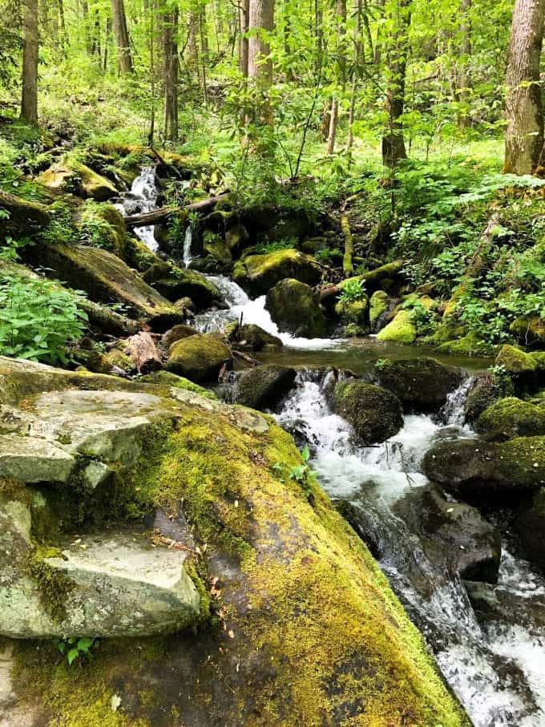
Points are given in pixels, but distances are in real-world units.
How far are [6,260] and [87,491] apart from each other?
17.6 ft

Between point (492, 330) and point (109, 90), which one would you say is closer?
point (492, 330)

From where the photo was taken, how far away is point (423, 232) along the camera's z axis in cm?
1042

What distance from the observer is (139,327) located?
7609 millimetres

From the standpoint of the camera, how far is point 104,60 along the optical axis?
91.1 ft

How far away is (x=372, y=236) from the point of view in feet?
41.1

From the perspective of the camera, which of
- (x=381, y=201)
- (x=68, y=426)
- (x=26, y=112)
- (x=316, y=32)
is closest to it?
(x=68, y=426)

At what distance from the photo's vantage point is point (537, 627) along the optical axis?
3.74 meters

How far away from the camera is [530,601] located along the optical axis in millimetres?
3967

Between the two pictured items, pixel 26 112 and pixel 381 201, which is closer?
pixel 381 201

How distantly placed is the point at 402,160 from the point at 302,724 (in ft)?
40.0

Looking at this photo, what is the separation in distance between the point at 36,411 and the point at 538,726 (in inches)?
144

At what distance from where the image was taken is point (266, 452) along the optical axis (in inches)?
115

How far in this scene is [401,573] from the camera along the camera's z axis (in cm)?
412

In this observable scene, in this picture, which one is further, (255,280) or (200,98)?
(200,98)

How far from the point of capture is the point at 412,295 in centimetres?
1027

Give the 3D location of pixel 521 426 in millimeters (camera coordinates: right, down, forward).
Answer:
(3025, 760, 5617)

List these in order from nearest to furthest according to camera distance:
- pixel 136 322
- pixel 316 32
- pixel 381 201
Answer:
pixel 136 322, pixel 316 32, pixel 381 201

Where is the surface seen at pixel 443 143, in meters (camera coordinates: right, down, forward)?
(6.23, -8.00, 16.83)

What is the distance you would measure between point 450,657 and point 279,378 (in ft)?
13.5

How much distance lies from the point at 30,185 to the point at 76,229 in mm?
1131

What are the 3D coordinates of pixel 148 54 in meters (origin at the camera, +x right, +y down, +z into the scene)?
(-6.85, -17.10, 25.55)

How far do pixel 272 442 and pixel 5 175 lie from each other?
9237 mm
